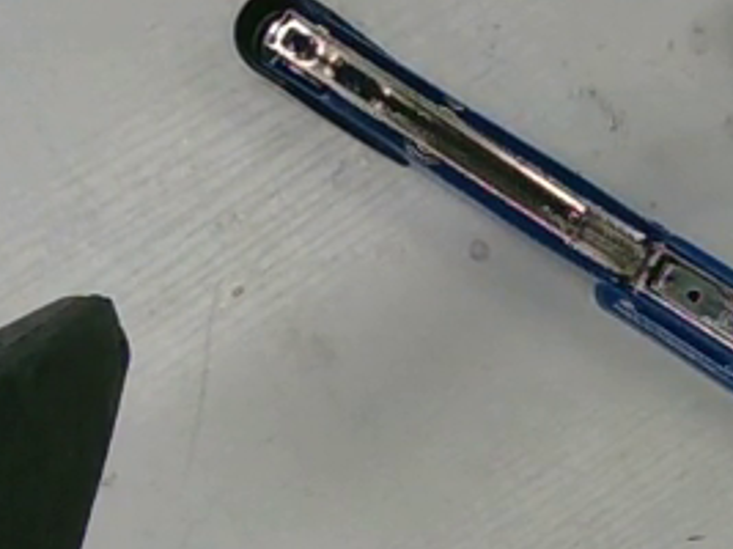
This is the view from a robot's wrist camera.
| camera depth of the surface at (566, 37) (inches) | 14.9 |
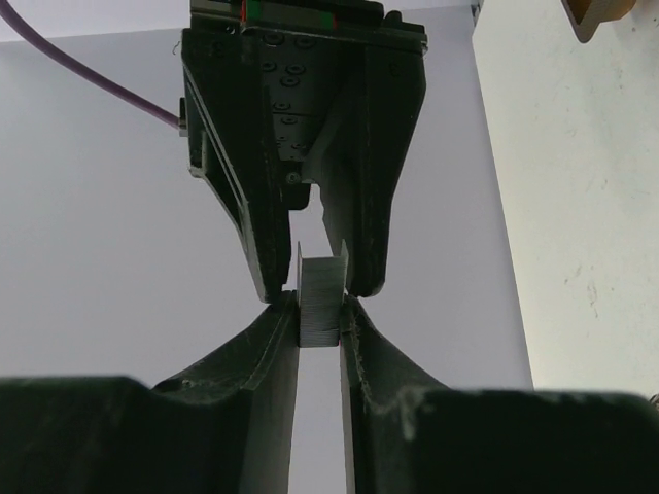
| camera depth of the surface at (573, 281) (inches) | 19.8 |
